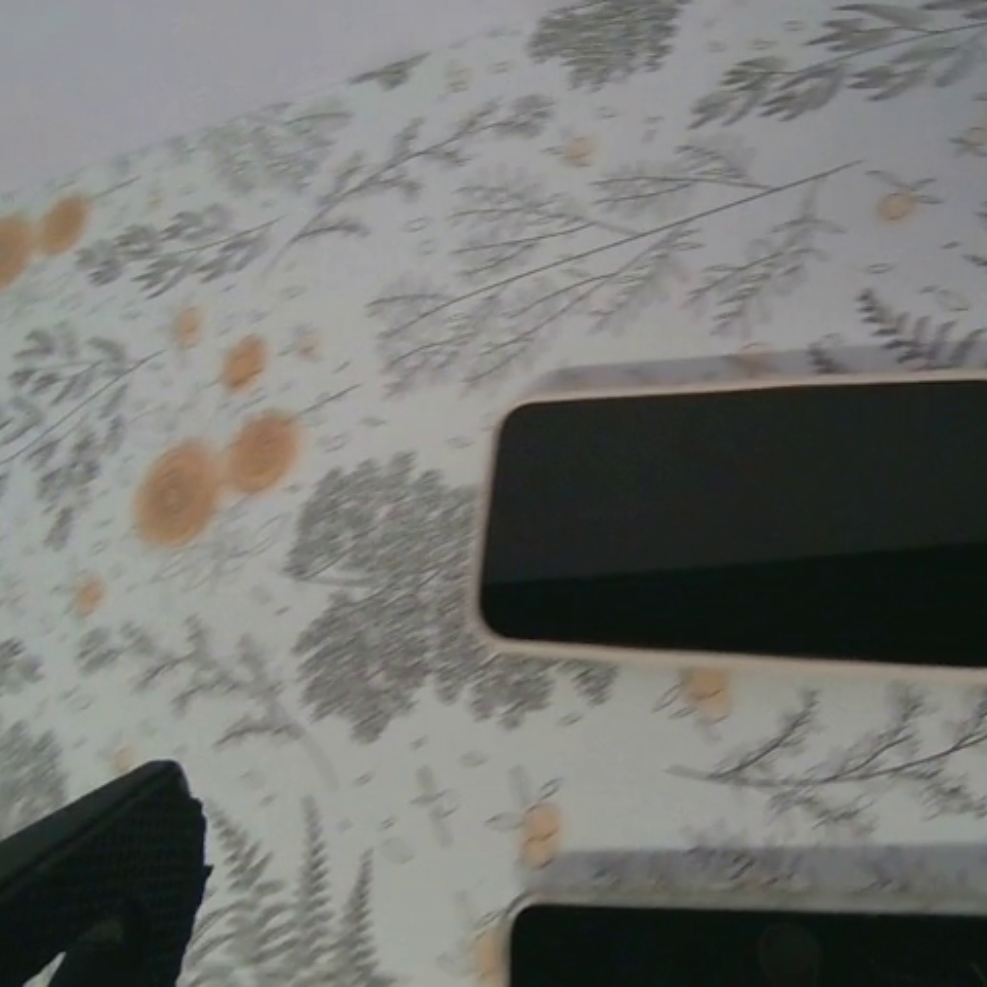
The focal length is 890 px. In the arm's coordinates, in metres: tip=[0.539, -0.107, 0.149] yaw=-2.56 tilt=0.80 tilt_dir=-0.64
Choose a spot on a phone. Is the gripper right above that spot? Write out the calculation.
Phone: pixel (735, 523)
Where the gripper would land: (838, 789)
Offset right in the picture ~ -0.020 m
Offset up in the picture ~ 0.066 m
Picture right, in the arm's axes = (cos(yaw), sin(yaw)) = (cos(-2.56), sin(-2.56)) = (-0.836, -0.549)
Picture up, in the arm's axes = (-sin(yaw), cos(yaw)) = (0.549, -0.836)
Move = offset right * picture right + offset up * picture up = -0.020 * (-0.836, -0.549) + 0.066 * (0.549, -0.836) = (0.053, -0.044) m
Target = tip + move = (0.539, -0.107) + (0.053, -0.044) = (0.592, -0.151) m
Distance to move = sqrt(0.053**2 + (-0.044)**2) = 0.069 m
Lined up (within 0.02 m)? 0.069 >= 0.02, so no
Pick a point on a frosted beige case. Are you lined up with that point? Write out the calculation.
Frosted beige case: pixel (554, 648)
Where the gripper would land: (838, 789)
Offset right in the picture ~ -0.072 m
Offset up in the picture ~ 0.036 m
Picture right, in the arm's axes = (cos(yaw), sin(yaw)) = (cos(-2.56), sin(-2.56)) = (-0.836, -0.549)
Picture up, in the arm's axes = (-sin(yaw), cos(yaw)) = (0.549, -0.836)
Move = offset right * picture right + offset up * picture up = -0.072 * (-0.836, -0.549) + 0.036 * (0.549, -0.836) = (0.080, 0.009) m
Target = tip + move = (0.539, -0.107) + (0.080, 0.009) = (0.619, -0.098) m
Distance to move = sqrt(0.080**2 + 0.009**2) = 0.081 m
Lined up (within 0.02 m)? 0.081 >= 0.02, so no
